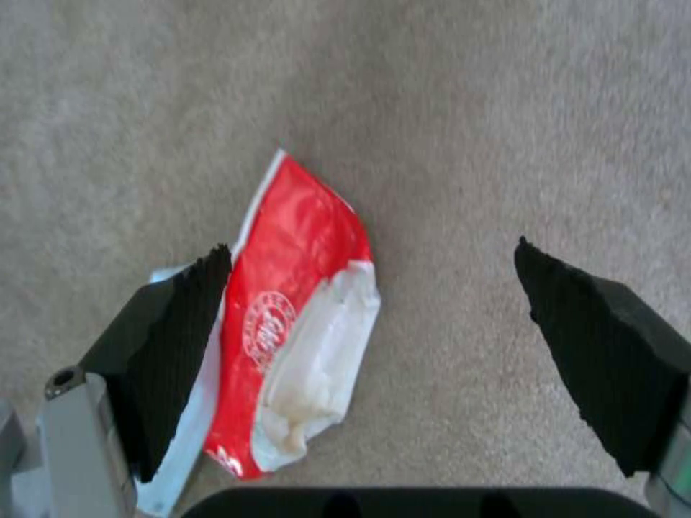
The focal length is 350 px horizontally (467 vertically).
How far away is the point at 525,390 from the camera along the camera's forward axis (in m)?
0.225

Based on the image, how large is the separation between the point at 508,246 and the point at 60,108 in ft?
1.427

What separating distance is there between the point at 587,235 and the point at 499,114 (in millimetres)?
85

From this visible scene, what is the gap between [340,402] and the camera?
0.751ft

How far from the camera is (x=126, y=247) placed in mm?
317

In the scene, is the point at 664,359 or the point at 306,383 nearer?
the point at 664,359

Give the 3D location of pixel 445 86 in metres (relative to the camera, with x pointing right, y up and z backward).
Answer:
(0.075, 0.097, -0.263)

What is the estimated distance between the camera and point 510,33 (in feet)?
0.834

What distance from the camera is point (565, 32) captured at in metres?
0.243

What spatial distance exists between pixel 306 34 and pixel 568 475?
1.019 ft

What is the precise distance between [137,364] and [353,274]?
16.0 cm

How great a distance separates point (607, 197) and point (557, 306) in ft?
0.559

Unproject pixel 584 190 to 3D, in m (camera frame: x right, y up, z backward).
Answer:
(0.159, 0.034, -0.231)

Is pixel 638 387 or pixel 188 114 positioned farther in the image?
pixel 188 114

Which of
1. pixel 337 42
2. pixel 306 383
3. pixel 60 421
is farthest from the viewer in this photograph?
pixel 337 42

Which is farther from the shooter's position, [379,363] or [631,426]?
[379,363]

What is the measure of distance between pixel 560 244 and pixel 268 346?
0.648 ft

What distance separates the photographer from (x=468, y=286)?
241 millimetres

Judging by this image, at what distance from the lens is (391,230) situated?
259mm

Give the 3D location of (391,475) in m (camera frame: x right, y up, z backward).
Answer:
(0.031, -0.110, -0.237)

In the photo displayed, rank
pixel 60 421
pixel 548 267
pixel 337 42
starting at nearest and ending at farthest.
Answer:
pixel 60 421 → pixel 548 267 → pixel 337 42

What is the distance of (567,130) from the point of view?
237mm

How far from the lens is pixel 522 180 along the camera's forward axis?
0.241 m
